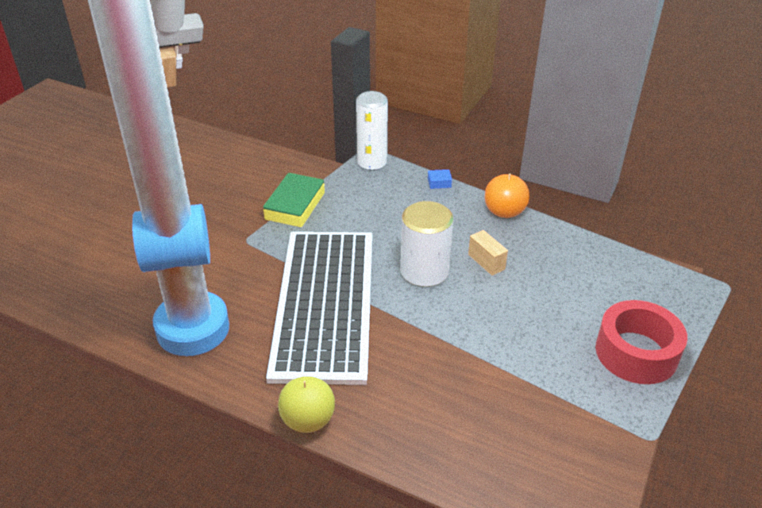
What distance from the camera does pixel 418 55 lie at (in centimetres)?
283.8

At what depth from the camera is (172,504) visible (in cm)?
169.2

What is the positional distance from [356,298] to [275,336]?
0.131 metres

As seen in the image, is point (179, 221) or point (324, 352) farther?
point (324, 352)

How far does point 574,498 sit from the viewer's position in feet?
2.831

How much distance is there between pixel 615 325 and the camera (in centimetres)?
103.0

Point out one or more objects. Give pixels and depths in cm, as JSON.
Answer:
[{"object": "can", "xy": [371, 130], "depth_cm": 130.3}]

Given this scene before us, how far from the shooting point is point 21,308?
1.092 meters

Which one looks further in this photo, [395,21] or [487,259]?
[395,21]

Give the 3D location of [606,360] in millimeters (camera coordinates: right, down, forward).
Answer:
(300, 142, 1004)

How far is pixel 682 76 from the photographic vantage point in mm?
3249

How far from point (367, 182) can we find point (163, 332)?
0.480m

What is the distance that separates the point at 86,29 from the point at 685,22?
2879 mm

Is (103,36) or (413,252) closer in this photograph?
(103,36)

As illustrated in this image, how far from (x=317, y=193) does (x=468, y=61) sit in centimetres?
170.4

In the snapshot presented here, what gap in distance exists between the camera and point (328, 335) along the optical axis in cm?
103.0

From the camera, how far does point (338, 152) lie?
2.540 meters

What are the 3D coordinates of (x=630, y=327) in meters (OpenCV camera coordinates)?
(0.348, 0.102, 1.052)
